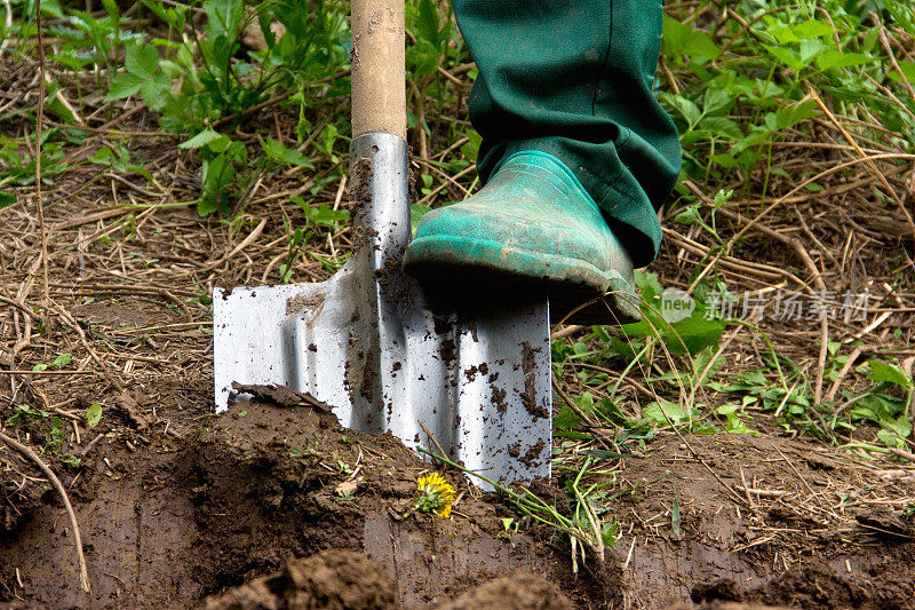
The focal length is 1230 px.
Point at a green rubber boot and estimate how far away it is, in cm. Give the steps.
Location: (530, 244)
Endpoints: (424, 216), (630, 271)
Size in the image = √((630 - 424)² + (271 - 216)²) = 213 px
True size ≈ 14.3 cm
Depth = focal length · true size / size in the image = 1230 · 14.3 / 213 = 82.6 cm
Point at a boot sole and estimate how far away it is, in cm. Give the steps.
Location: (495, 279)
Endpoints: (406, 254), (635, 309)
Size in the image = √((635 - 406)² + (309 - 254)²) = 236 px
True size ≈ 15.7 cm
Depth = focal length · true size / size in the image = 1230 · 15.7 / 236 = 81.8 cm
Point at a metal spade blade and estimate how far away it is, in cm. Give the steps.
Location: (398, 342)
Endpoints: (216, 291), (549, 425)
Size in the image = √((549 - 216)² + (425 - 291)²) = 359 px
True size ≈ 24.6 cm
Depth = focal length · true size / size in the image = 1230 · 24.6 / 359 = 84.3 cm
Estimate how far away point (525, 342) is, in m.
0.837
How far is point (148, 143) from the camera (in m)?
1.223
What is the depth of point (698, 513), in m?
0.794
